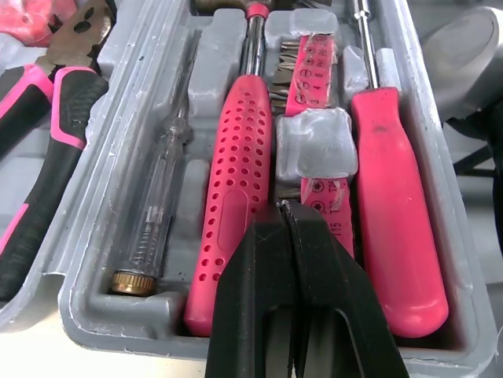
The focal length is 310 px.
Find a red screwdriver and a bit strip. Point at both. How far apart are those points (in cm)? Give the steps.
Red screwdriver: pixel (393, 205), depth ≈ 9.4 cm
Bit strip: pixel (310, 71), depth ≈ 12.7 cm
Gap in the image plane ≈ 5.7 cm
Depth gap = 12.7 - 9.4 = 3.3 cm
Distance = sqrt(gap in the image plane^2 + depth gap^2) = sqrt(5.7^2 + 3.3^2) = 6.6 cm
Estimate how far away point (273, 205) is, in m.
0.093
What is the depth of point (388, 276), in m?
0.085
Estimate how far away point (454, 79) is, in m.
0.252
